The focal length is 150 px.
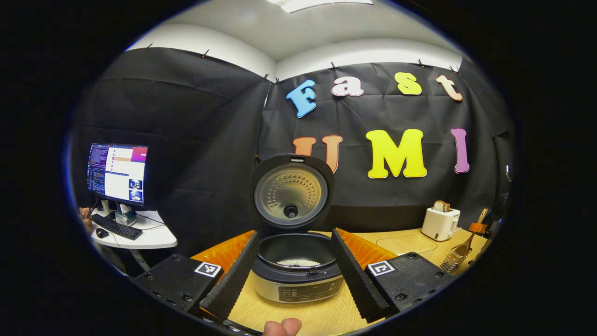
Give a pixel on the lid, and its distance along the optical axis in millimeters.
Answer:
(291, 192), 358 millimeters

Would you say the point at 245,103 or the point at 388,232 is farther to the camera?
the point at 245,103

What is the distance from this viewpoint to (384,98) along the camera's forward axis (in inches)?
25.65

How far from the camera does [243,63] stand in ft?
3.95

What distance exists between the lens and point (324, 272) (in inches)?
7.09

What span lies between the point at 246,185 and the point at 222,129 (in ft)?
1.45

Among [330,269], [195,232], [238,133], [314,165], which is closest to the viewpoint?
[330,269]

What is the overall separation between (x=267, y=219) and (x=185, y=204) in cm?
64.0

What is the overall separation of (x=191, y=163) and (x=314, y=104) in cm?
87.7

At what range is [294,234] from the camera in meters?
0.36

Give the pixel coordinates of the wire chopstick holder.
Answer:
(453, 262)

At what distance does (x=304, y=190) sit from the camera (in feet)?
1.20

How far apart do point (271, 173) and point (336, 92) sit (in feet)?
2.71

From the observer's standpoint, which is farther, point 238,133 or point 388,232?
point 238,133

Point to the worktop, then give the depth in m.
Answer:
[406, 242], 0.444 m

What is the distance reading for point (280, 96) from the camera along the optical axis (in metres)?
1.05

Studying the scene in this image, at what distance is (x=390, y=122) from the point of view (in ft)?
2.07

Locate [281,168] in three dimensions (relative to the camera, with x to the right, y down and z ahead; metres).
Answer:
(-0.035, -0.003, 0.320)

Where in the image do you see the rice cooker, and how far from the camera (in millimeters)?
(298, 275), 171 millimeters

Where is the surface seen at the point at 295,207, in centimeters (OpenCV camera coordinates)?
(-0.3, 11.2, 36.7)

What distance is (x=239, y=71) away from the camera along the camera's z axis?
0.82 meters
